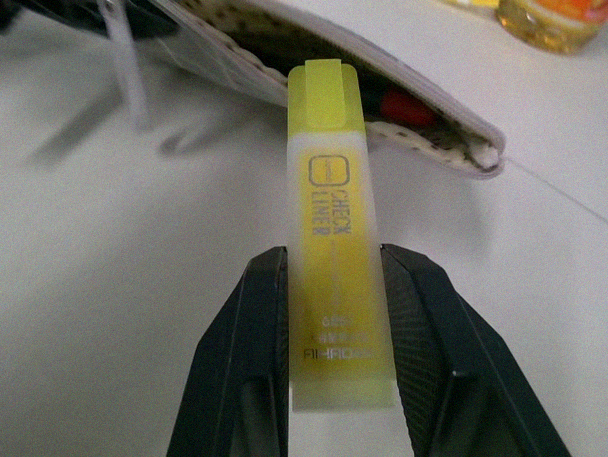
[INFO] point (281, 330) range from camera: 0.069 m.
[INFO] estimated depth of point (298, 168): 0.106 m.
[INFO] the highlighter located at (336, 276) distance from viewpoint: 0.089 m.
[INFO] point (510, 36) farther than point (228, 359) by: 0.316 m.
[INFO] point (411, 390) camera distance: 0.071 m.
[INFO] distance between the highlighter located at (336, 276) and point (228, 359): 0.036 m.
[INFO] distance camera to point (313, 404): 0.080 m.
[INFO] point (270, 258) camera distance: 0.086 m.
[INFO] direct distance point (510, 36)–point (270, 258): 0.417 m.
